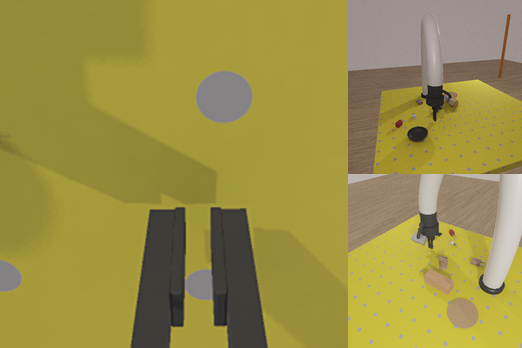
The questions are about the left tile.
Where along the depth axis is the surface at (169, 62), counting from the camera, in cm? Approximately 9.7 cm.
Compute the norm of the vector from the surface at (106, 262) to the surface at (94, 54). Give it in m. Estimated: 0.058 m.
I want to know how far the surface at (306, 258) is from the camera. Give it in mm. About 126 mm from the camera.
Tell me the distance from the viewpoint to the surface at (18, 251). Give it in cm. 12.9 cm.
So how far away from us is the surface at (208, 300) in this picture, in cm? Its depth is about 13.6 cm.
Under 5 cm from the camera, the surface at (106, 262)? no
